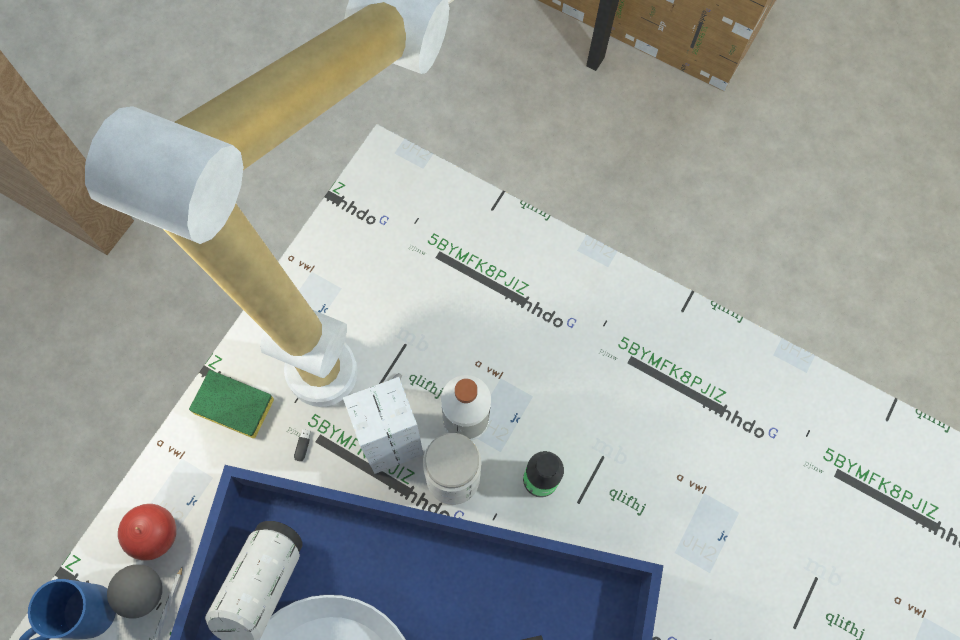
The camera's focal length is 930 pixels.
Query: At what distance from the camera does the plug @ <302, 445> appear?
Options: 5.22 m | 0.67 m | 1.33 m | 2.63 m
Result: 1.33 m
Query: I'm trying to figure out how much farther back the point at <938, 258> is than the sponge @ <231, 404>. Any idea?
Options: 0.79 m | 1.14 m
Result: 1.14 m
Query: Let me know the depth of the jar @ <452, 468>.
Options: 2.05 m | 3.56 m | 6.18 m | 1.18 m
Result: 1.18 m
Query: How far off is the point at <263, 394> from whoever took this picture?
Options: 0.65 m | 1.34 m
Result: 1.34 m
